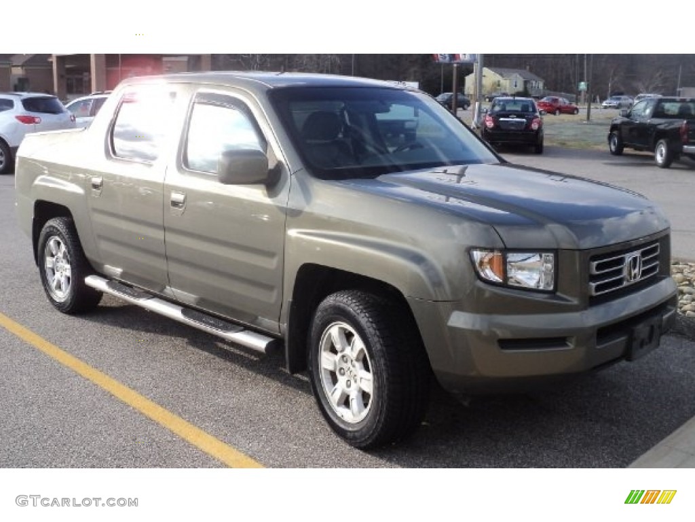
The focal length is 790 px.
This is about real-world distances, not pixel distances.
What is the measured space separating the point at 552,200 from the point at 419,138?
1.23m

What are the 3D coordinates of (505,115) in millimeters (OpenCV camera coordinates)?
(4649, -4251, 23141)

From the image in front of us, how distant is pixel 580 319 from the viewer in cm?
352

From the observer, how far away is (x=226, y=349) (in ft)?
17.9

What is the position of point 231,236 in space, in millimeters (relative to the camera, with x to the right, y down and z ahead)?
(-665, -138, 4504)

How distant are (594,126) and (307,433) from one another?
39.7m

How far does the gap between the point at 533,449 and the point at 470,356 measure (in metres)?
0.80

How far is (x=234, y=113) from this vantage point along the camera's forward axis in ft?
15.5

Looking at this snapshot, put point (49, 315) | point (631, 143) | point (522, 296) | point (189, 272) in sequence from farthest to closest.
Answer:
point (631, 143) > point (49, 315) > point (189, 272) > point (522, 296)

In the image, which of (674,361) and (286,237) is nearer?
(286,237)

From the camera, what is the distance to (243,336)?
4477 mm

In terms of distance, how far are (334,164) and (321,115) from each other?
42 cm

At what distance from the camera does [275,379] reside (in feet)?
16.0

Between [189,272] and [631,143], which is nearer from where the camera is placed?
[189,272]

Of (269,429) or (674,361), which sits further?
(674,361)

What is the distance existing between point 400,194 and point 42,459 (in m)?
2.16

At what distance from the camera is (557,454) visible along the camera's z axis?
12.8ft

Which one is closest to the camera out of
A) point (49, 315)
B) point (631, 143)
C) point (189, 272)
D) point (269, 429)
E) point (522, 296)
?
point (522, 296)

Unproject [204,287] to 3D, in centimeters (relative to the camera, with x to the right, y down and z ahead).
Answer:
(-87, 16, 481)

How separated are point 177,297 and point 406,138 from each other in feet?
5.84

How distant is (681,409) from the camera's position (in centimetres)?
442

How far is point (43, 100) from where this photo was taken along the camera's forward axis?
58.6 ft

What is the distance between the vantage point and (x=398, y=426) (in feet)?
12.3
